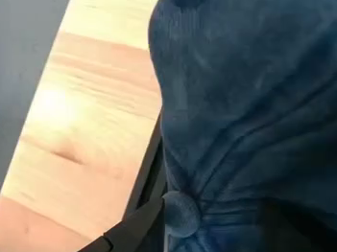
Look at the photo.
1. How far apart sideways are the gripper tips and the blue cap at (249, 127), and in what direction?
right 0.6 in
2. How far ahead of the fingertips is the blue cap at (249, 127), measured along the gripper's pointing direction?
0.2 in
